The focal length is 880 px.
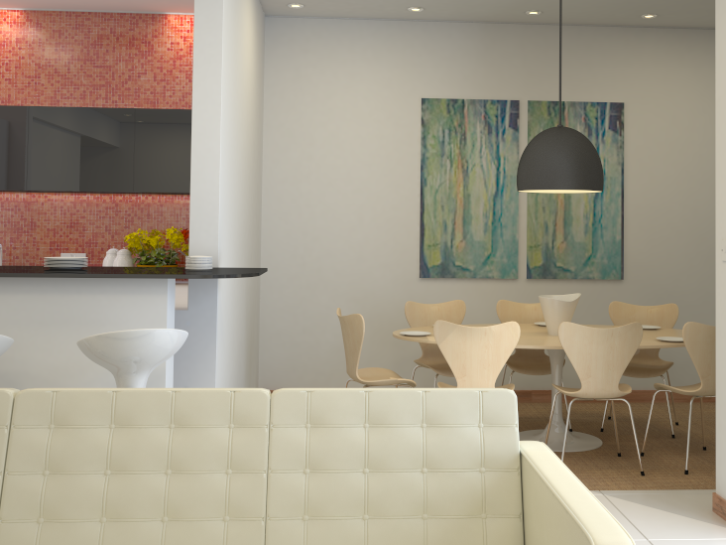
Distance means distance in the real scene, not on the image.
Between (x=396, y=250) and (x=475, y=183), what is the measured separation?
87 cm

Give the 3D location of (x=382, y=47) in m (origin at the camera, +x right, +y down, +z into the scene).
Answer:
(0.16, -1.89, 7.24)

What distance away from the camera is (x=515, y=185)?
24.0ft

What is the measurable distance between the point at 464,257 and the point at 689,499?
3.03m

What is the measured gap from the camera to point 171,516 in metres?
2.73

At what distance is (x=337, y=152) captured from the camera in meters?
7.28

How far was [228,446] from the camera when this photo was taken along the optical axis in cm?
278

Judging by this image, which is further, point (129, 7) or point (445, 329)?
point (129, 7)

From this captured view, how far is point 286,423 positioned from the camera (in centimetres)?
280

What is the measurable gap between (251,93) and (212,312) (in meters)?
2.08

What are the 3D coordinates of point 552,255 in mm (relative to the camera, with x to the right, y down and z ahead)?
(1599, -141, 7343)

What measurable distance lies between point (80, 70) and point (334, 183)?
89.4 inches

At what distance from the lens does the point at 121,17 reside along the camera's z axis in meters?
7.18

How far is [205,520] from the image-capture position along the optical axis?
2725 mm

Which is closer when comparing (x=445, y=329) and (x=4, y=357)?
(x=4, y=357)

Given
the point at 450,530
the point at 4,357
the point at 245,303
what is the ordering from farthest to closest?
1. the point at 245,303
2. the point at 4,357
3. the point at 450,530

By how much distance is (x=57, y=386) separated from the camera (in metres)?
4.21

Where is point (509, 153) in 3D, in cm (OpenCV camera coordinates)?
(123, -100, 729)

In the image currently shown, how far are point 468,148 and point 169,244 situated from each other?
102 inches

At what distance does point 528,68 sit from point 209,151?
3.51 metres

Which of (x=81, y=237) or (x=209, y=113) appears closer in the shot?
(x=209, y=113)

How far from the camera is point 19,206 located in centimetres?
724

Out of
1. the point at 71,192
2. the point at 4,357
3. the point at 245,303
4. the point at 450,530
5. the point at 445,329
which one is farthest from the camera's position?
the point at 71,192
